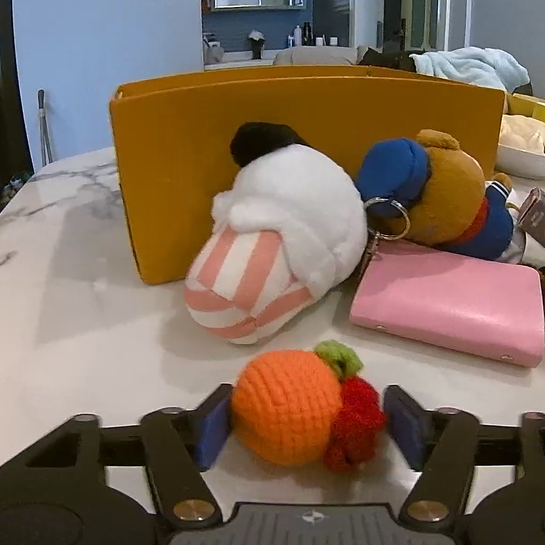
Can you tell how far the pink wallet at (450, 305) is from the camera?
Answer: Around 18.0 centimetres.
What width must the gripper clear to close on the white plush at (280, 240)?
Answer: Maybe 7.3 centimetres.
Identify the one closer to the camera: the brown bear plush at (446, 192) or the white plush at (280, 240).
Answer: Closer: the white plush
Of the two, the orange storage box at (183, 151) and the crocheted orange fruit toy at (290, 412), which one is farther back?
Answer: The orange storage box sits farther back.
